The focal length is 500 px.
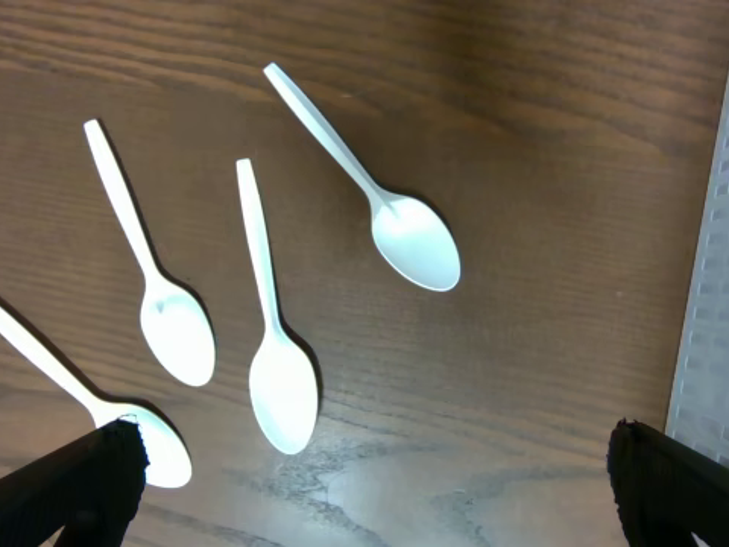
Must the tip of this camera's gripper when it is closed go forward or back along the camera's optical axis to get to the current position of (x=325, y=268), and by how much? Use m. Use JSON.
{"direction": "forward", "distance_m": 0.189}

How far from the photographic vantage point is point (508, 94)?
283 millimetres

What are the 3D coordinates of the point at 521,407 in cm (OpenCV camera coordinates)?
(8.9, 7.6, 27.7)

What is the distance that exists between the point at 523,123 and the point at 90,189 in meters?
0.257

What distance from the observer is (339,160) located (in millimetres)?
284

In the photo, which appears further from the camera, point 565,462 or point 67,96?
point 67,96

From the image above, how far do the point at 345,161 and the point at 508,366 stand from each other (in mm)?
149

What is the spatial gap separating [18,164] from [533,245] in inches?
12.12

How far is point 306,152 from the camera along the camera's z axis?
11.32 inches

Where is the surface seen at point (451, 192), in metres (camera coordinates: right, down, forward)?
(0.050, -0.047, 0.283)

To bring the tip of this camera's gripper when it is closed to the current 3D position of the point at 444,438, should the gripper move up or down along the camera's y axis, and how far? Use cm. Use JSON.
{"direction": "down", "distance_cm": 5.9}

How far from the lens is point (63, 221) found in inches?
11.53

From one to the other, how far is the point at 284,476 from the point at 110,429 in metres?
0.213

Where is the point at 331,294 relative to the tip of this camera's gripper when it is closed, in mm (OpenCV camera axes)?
(-19, -22, 189)

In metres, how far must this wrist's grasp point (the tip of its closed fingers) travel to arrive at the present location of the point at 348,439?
0.195

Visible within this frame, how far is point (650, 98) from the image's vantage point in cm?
27.9

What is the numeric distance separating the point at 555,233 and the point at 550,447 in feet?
0.397

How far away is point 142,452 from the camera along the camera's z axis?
96 millimetres

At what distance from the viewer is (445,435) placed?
0.278 metres

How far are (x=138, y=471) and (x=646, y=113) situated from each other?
0.305 meters

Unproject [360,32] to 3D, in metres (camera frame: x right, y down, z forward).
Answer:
(-0.002, -0.141, 0.289)

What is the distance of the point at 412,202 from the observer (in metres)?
0.275

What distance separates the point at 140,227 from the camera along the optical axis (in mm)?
290
